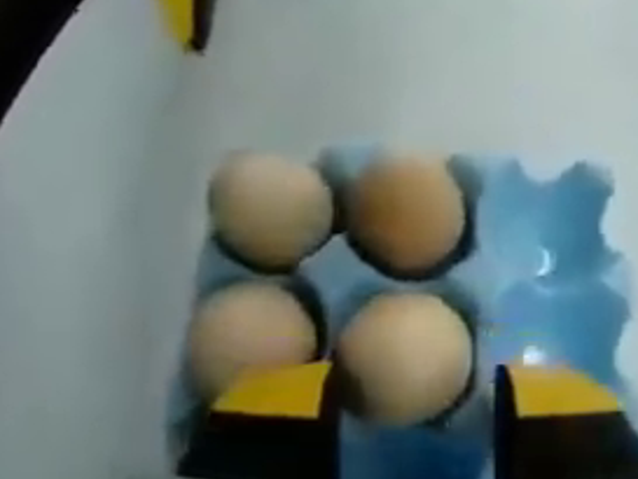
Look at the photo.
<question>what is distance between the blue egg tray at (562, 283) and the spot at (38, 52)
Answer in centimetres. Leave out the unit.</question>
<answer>29.3</answer>
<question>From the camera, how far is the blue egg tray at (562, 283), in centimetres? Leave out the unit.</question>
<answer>13.5</answer>
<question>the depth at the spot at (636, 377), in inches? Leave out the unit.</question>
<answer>5.5</answer>
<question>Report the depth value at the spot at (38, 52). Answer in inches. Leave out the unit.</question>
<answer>9.7</answer>
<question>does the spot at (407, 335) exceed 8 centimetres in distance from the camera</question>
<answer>yes</answer>
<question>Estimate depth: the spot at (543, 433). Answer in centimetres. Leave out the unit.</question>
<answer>8.0</answer>
